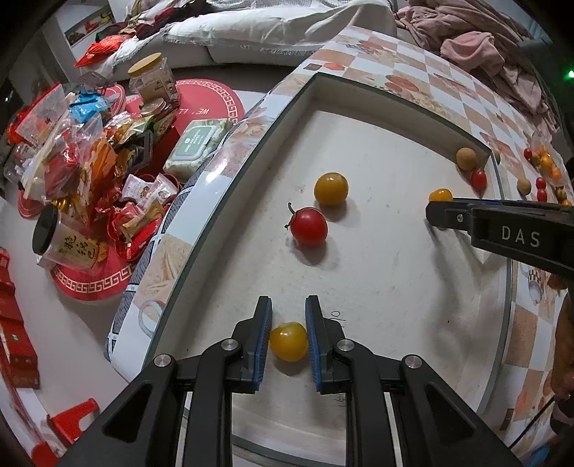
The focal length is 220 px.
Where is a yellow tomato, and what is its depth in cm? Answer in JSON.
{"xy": [287, 339], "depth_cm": 10.8}
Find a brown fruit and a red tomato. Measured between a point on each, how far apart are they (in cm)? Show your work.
Brown fruit: pixel (467, 161), depth ≈ 15.9 cm
Red tomato: pixel (307, 224), depth ≈ 12.9 cm
Offset in the image plane ≈ 18.5 cm
Depth offset = 15.9 - 12.9 = 3.0 cm
Total distance = √(offset in the image plane² + depth offset²) = √(18.5² + 3.0²) = 18.7 cm
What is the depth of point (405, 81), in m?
0.236
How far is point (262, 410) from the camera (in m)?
0.109
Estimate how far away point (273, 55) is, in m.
0.822
